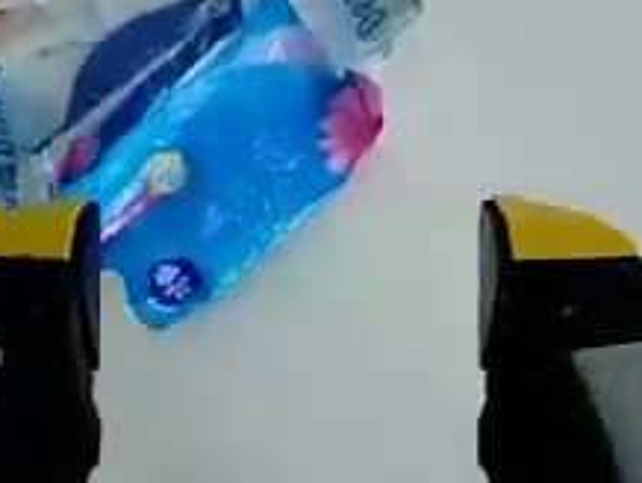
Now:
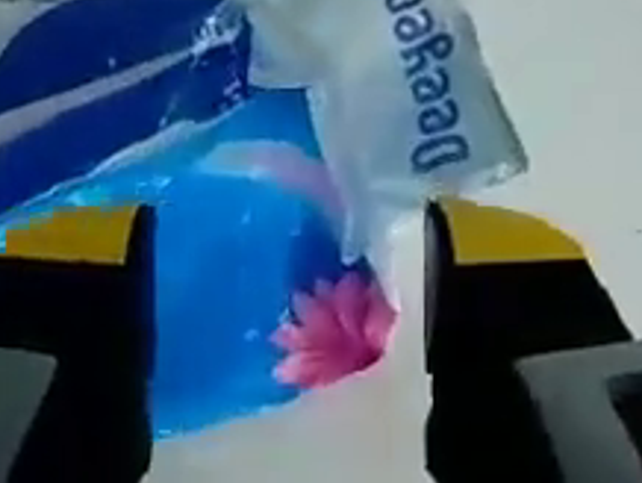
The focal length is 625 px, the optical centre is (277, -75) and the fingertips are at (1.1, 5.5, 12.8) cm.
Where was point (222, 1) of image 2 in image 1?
out of view
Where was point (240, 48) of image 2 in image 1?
[234, 9]
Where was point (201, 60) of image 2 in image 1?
[212, 26]
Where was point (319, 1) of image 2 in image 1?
out of view
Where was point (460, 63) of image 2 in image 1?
out of view
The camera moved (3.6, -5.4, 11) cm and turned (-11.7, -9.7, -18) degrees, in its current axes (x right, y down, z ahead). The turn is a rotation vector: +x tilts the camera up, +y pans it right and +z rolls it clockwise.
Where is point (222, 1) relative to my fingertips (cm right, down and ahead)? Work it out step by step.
Same point in image 1: out of view, so can't triangulate
Depth ~ 19.8 cm
Right of the camera = (x - centre x) * depth / focal length = (222 - 277) * 19.8 / 625 = -1.7 cm
Down from the camera = (y - centre y) * depth / focal length = (1 - (-75)) * 19.8 / 625 = 2.4 cm
From the fingertips = (right, down, depth) - fingertips = (-1.7, 2.4, 19.8) - (1.1, 5.5, 12.8) = (-2.8, -3.1, 7.0) cm
Would the fingertips close on that exact spot? no
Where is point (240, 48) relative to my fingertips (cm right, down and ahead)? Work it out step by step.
Same point in image 1: (234, 9)
Lens distortion: small
With the camera's turn undone = (234, 9) rotated by (11.7, 9.7, 18) degrees = (335, -118)
Parallax in y = -118 - 48 = -166 px
Pixels from centre = -118 - (-75) = -43 px
Depth = (focal length * move down - pixels from centre * move ahead) / parallax = (625 * (-5.4) - (-43) * 11) / (-166) = (-3375 - (-473)) / (-166) = -2902 / (-166) = 17.5 cm
Right of the camera = (x - centre x) * depth / focal length = (240 - 277) * 17.5 / 625 = -1.0 cm
Down from the camera = (y - centre y) * depth / focal length = (48 - (-75)) * 17.5 / 625 = 3.4 cm
From the fingertips = (right, down, depth) - fingertips = (-1.0, 3.4, 17.5) - (1.1, 5.5, 12.8) = (-2.1, -2.1, 4.7) cm
Would the fingertips close on that exact spot? no
